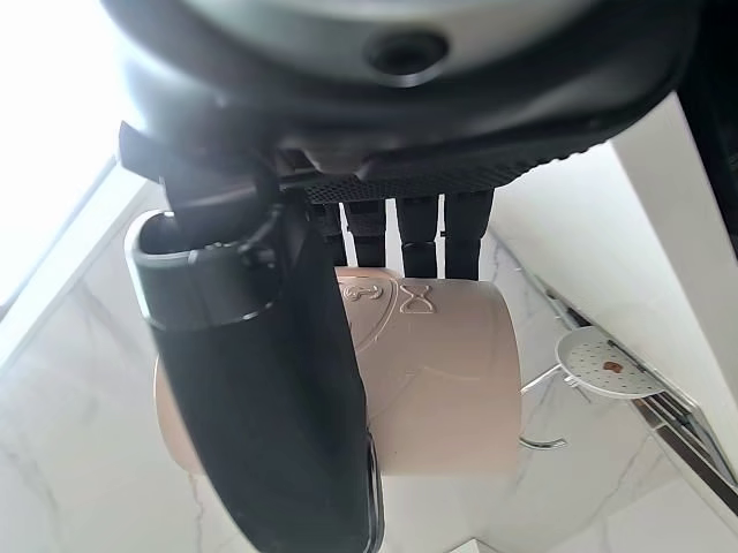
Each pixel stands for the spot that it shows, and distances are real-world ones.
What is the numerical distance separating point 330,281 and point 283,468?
0.131 feet

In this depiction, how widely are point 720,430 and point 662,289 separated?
230mm

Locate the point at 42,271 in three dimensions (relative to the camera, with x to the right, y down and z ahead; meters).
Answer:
(-0.742, -0.045, 0.782)

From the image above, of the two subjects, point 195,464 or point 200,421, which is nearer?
point 200,421

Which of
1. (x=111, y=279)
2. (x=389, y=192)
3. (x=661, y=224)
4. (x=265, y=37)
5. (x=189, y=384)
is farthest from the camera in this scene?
(x=111, y=279)

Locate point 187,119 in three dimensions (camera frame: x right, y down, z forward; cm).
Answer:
(-2.6, -2.4, 4.9)

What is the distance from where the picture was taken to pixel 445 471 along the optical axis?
99 millimetres

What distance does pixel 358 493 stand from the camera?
8.2cm

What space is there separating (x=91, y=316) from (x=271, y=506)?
935mm

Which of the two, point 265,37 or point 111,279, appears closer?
point 265,37

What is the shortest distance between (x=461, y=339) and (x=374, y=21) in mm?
83

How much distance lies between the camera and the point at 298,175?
0.209 ft

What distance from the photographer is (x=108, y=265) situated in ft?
2.448

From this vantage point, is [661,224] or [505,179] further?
[661,224]

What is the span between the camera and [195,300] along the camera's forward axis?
5.9 centimetres

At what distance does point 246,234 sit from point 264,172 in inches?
0.43

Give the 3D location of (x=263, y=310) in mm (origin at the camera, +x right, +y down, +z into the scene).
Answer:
(-19, 4, 62)

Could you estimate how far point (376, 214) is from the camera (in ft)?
0.434

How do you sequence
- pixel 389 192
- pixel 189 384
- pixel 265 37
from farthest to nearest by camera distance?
pixel 389 192 > pixel 189 384 > pixel 265 37

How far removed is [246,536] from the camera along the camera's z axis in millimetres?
78

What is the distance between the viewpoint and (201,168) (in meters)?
0.056

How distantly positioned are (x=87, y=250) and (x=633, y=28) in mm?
986

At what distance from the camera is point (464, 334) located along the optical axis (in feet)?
0.345
